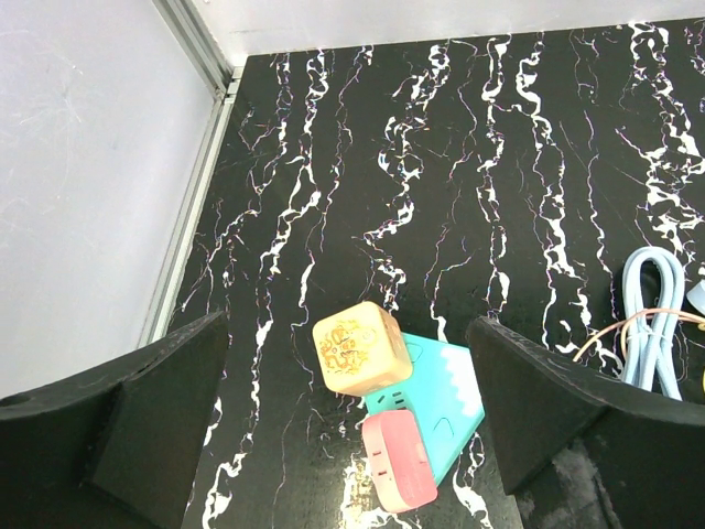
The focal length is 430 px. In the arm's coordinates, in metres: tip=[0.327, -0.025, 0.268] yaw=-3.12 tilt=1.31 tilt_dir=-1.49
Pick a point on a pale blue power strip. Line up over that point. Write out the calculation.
Pale blue power strip: at (442, 393)
Spot straight below the gripper: (404, 407)
Offset right in the picture ≈ 0.030 m
Offset up in the picture ≈ 0.009 m
Picture right, in the arm's axes = (cos(yaw), sin(yaw)) = (cos(-3.12), sin(-3.12)) = (-1.000, -0.022)
Picture up, in the arm's axes = (-sin(yaw), cos(yaw)) = (0.022, -1.000)
Move = offset right * picture right + offset up * picture up = 0.030 * (-1.000, -0.022) + 0.009 * (0.022, -1.000) = (-0.030, -0.010) m
Target = tip + move = (0.327, -0.025) + (-0.030, -0.010) = (0.297, -0.035) m
Distance to move = sqrt((-0.030)^2 + (-0.010)^2) = 0.032 m
Already lined up (within 0.02 m)? 0.032 >= 0.02, so no
